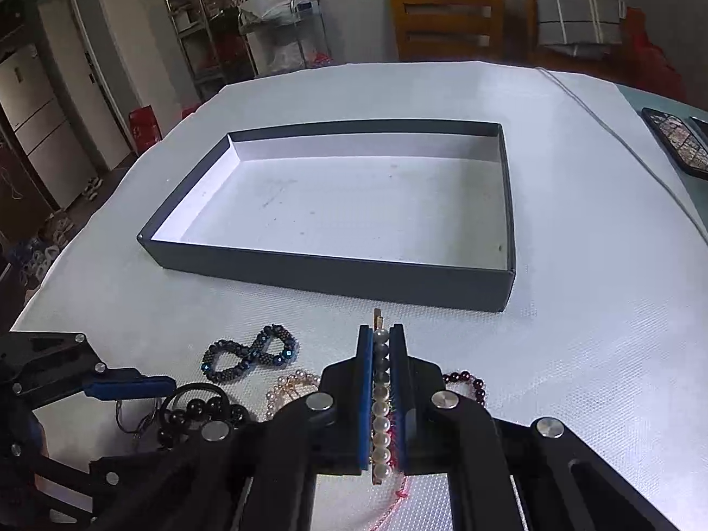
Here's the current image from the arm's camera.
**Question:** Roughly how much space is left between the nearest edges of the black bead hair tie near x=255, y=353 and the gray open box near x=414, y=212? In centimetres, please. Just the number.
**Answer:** 2.8

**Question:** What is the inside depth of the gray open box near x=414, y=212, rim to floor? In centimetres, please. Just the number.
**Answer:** 3.8

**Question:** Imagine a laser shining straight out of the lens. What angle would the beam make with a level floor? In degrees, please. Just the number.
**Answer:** 49

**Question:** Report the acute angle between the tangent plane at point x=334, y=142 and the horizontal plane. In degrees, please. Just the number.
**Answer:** 83

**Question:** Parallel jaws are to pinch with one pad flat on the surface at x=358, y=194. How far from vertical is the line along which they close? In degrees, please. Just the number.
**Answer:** 1

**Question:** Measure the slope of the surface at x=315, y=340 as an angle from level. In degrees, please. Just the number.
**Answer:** 0

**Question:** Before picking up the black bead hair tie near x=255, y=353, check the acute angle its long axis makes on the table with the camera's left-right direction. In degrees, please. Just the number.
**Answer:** 15

